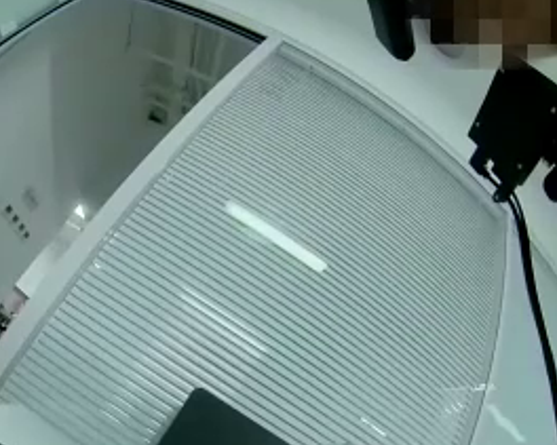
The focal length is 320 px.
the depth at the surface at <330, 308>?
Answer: 86.1 cm
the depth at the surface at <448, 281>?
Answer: 111.5 cm
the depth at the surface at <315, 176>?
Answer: 108.8 cm
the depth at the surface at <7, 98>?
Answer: 139.6 cm
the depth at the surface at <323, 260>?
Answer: 93.1 cm
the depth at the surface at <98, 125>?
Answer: 249.9 cm
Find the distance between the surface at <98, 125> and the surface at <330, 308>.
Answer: 253.7 cm
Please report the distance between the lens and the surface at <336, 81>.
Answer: 143.5 cm
